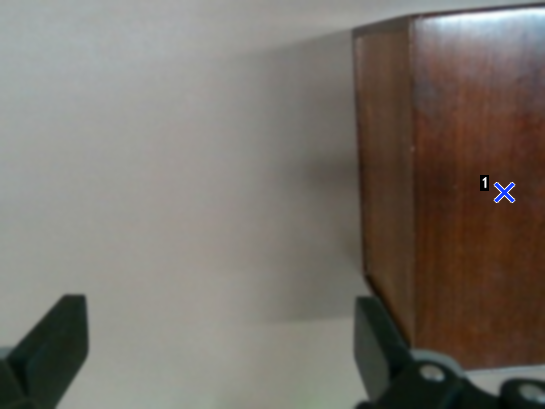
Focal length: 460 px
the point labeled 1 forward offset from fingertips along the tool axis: 24.3 cm.
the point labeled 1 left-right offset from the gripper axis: 23.9 cm right.
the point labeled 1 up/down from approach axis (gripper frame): 0.2 cm up.
